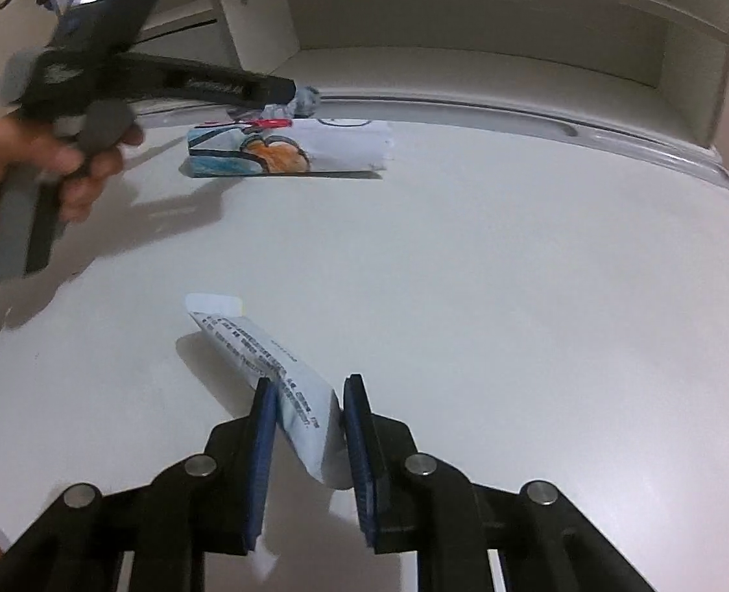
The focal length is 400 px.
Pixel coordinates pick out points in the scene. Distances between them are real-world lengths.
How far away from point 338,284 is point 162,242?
125 millimetres

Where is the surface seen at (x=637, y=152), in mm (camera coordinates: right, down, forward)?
(223, -112, 249)

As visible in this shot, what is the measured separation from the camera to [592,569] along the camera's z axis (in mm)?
49

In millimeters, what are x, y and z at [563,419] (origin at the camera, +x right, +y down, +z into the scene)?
(80, 48, 139)

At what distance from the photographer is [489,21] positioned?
1.182ft

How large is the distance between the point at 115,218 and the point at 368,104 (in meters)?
0.23

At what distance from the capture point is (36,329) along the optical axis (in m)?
0.19

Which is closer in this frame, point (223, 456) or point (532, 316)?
point (223, 456)

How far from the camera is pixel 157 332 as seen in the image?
184mm

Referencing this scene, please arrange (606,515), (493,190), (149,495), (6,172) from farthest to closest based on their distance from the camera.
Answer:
(493,190), (6,172), (606,515), (149,495)

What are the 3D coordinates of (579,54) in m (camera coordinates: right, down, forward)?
(0.262, -0.276, 0.351)

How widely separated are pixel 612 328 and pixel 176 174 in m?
0.31

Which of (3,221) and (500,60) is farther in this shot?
(500,60)

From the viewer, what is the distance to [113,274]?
21.6 centimetres

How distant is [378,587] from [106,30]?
24.9 centimetres

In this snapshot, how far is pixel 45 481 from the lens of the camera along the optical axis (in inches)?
5.14

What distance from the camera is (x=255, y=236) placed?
0.725 ft

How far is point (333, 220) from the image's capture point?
8.76 inches

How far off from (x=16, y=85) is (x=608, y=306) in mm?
292

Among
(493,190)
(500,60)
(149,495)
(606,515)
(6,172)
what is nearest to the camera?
(149,495)

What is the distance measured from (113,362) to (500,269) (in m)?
0.20

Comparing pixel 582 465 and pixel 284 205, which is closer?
pixel 582 465

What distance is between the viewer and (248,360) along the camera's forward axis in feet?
0.45
